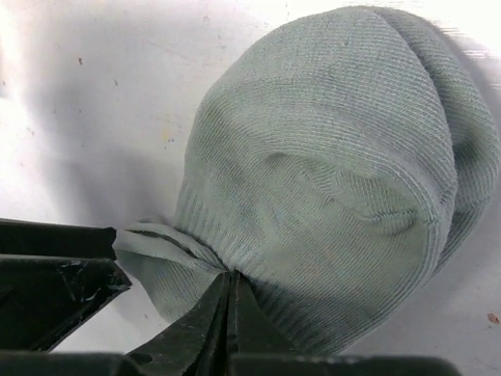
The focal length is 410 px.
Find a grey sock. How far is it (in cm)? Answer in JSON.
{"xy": [343, 152], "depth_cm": 9.1}
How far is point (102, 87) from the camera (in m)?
0.168
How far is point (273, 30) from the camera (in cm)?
10.3
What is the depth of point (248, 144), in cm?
11.7
